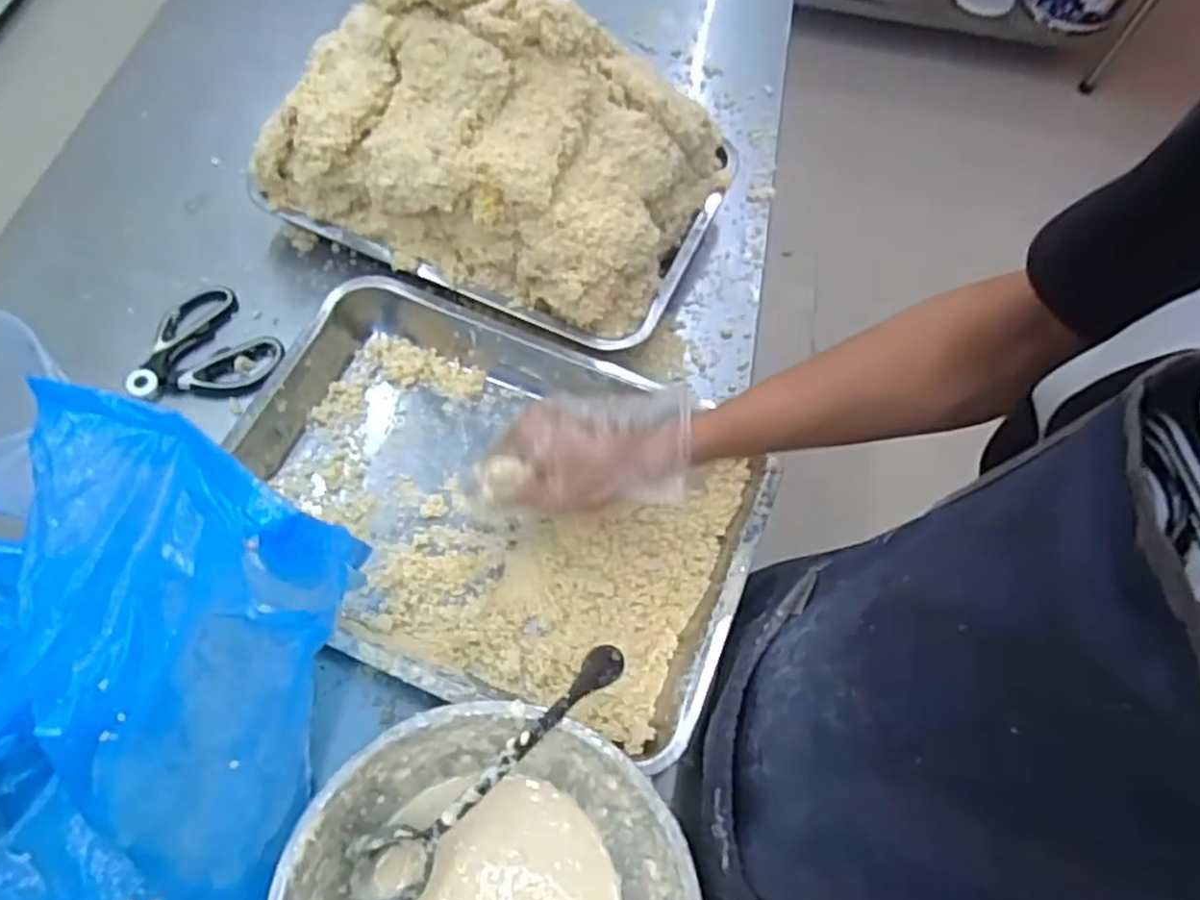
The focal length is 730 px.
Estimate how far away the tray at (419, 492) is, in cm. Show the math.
Endpoints: (225, 439), (728, 633)
True size: about 40.3 cm
Size in the image = sqrt((728 - 225)^2 + (633 - 439)^2) = 539 px
Distance = focal length * true size / size in the image = 730 * 40.3 / 539 = 54.6 cm
